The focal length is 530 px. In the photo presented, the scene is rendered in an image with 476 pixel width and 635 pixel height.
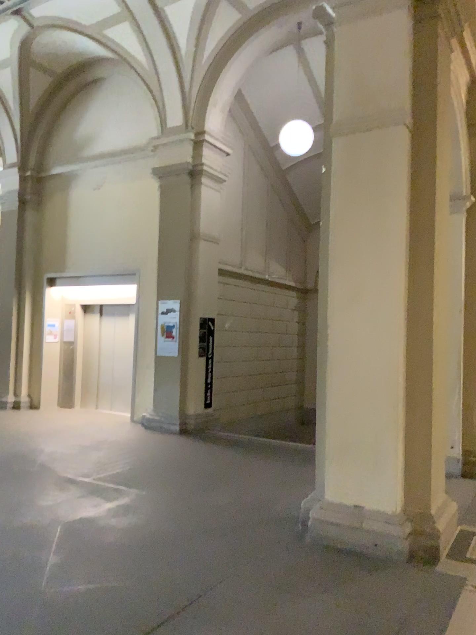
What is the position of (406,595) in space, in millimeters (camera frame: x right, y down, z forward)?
(996, 1661, 3139)

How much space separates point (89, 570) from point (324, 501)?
1.77 metres

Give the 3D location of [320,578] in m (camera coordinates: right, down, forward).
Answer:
(0.51, 1.66, 3.34)

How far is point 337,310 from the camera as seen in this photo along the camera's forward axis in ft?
13.4

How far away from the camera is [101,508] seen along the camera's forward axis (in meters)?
4.48

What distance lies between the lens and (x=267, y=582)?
325 cm

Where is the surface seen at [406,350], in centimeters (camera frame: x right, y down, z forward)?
(124, 25, 390)

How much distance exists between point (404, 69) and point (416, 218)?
1.12 m

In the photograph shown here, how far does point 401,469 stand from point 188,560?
165cm

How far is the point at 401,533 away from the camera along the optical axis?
12.3 feet

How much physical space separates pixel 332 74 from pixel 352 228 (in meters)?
1.35

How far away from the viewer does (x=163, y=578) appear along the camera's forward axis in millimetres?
3258

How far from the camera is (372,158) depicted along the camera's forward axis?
399 centimetres

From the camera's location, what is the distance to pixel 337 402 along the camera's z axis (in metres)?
4.07

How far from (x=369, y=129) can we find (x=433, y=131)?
57 centimetres

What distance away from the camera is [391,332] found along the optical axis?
3848 mm

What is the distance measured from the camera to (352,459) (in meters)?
3.96
